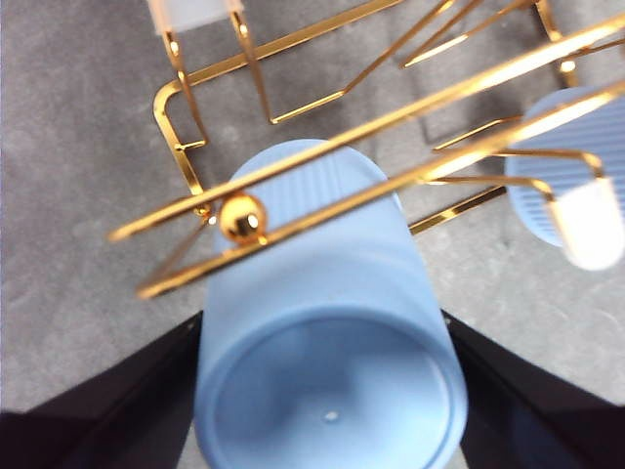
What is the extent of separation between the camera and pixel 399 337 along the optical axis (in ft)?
0.283

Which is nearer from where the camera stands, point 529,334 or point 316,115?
point 316,115

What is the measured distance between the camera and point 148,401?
0.093m

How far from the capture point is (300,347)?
0.280 ft

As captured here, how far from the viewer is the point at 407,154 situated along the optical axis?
271mm

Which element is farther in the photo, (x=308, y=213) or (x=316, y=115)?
(x=316, y=115)

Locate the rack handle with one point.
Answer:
(410, 111)

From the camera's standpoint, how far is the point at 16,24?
0.234 metres

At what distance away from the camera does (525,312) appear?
292mm

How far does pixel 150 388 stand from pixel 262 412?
0.025 meters

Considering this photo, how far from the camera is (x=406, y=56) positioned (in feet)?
0.869

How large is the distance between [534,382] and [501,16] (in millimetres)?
254

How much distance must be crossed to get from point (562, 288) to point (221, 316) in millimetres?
272

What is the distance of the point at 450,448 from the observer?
0.311 feet

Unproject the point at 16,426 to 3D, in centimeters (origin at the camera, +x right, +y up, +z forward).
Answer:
(-4.0, -2.5, 5.8)

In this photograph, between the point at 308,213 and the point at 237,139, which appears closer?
the point at 308,213

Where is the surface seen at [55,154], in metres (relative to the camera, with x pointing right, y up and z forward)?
(-0.144, 0.044, 0.243)

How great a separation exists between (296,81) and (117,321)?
17.3 centimetres
